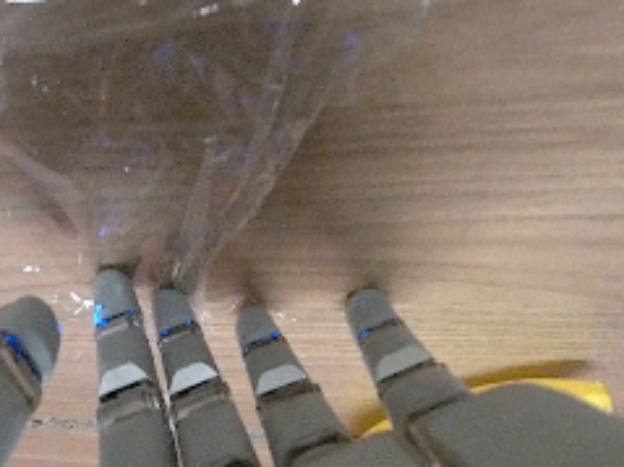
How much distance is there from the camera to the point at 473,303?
0.168 meters

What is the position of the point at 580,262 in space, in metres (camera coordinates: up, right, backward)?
(-0.008, 0.059, -0.157)

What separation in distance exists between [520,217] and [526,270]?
0.067 ft

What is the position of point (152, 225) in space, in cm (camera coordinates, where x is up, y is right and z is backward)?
(0.2, -3.6, -12.9)

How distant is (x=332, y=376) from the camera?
0.190 m

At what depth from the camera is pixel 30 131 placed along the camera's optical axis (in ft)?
0.351

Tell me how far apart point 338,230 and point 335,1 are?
52mm

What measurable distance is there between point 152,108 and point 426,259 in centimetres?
7.6

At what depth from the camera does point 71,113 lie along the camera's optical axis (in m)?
0.106

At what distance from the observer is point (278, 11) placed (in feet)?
0.324

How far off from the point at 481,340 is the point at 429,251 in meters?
0.047

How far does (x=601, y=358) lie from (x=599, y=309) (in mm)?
30

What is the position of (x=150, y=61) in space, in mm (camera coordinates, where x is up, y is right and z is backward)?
(27, -28, -101)

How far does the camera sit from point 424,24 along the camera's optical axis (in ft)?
0.341

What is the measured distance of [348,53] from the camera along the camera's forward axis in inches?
4.18

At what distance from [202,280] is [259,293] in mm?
16

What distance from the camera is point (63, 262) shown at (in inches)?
5.44

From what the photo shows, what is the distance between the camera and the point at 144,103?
10.7 cm
